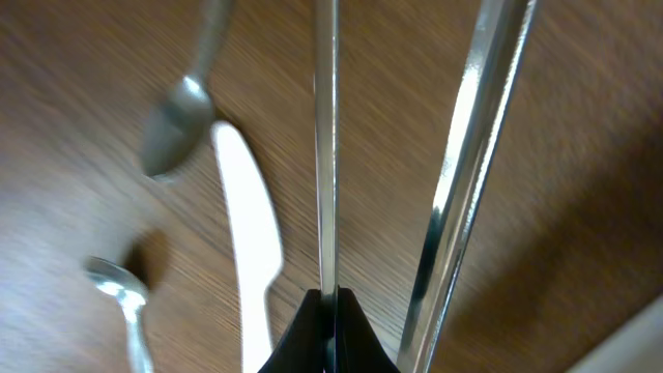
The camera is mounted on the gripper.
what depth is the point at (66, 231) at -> 176 millimeters.
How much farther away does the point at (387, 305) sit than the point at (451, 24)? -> 33 millimeters.
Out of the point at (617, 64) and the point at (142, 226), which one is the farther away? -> The point at (142, 226).
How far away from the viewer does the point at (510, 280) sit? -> 159 millimeters.
